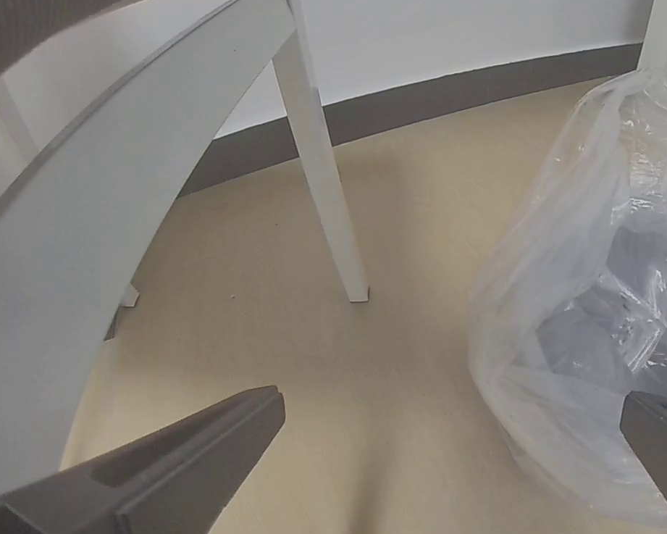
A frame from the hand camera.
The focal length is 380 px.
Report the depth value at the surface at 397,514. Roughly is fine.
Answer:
About 34cm.
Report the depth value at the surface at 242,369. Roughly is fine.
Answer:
About 48cm.
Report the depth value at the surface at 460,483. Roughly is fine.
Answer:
About 34cm.
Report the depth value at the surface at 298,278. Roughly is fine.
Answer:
About 55cm.
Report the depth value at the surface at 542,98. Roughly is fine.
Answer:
About 73cm.
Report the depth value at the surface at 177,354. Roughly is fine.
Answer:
About 52cm.
